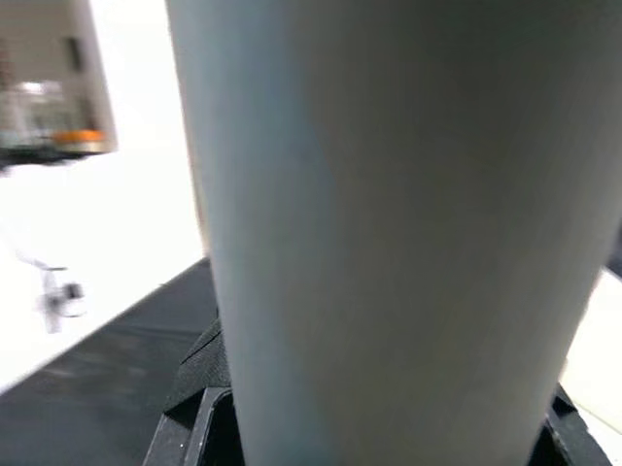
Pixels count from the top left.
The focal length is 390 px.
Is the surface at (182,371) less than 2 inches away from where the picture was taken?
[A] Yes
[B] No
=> [B]
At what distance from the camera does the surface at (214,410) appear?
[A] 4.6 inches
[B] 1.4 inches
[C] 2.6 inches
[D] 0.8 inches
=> [C]
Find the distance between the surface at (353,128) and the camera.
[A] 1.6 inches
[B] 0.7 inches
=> [A]
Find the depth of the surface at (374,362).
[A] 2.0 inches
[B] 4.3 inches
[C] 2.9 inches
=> [A]
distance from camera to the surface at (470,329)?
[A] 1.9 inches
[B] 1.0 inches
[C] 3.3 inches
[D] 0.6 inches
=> [A]
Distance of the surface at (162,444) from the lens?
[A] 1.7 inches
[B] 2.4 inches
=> [B]
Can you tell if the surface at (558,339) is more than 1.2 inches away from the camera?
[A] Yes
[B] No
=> [A]
